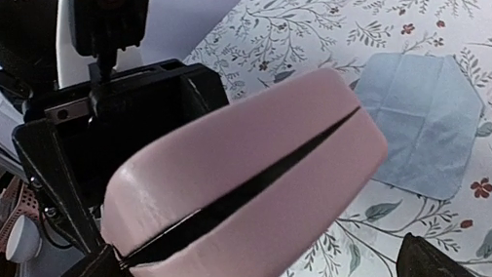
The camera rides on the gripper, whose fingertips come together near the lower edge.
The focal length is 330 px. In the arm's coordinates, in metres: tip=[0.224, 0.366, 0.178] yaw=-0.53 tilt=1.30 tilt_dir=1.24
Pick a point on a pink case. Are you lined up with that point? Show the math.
Pink case: at (184, 171)
Where the gripper would land, going straight down: (261, 263)
Offset right in the picture ≈ 0.021 m (measured in the arm's xy plane; from this camera angle, the point appears left of the landing spot)
Offset up in the picture ≈ 0.002 m
Picture right, in the arm's axes = (cos(yaw), sin(yaw)) = (cos(-0.53), sin(-0.53)) = (0.863, -0.506)
Picture up, in the arm's axes = (-sin(yaw), cos(yaw)) = (0.506, 0.863)
Move = offset right × picture right + offset up × picture up = 0.021 × (0.863, -0.506) + 0.002 × (0.506, 0.863) = (0.019, -0.009) m
Goal = tip + move = (0.224, 0.366) + (0.019, -0.009) = (0.243, 0.357) m
Length of the move = √(0.019² + (-0.009)²) = 0.021 m
Lined up (within 0.02 m)? 0.021 ≥ 0.02, so no
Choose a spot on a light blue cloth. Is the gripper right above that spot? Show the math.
Light blue cloth: at (418, 98)
Where the gripper would land, going straight down: (261, 263)
Offset right in the picture ≈ 0.061 m
Offset up in the picture ≈ 0.169 m
Picture right, in the arm's axes = (cos(yaw), sin(yaw)) = (cos(-0.53), sin(-0.53)) = (0.863, -0.506)
Picture up, in the arm's axes = (-sin(yaw), cos(yaw)) = (0.506, 0.863)
Move = offset right × picture right + offset up × picture up = 0.061 × (0.863, -0.506) + 0.169 × (0.506, 0.863) = (0.138, 0.115) m
Goal = tip + move = (0.224, 0.366) + (0.138, 0.115) = (0.362, 0.481) m
Length of the move = √(0.138² + 0.115²) = 0.180 m
Lined up (within 0.02 m)? 0.180 ≥ 0.02, so no
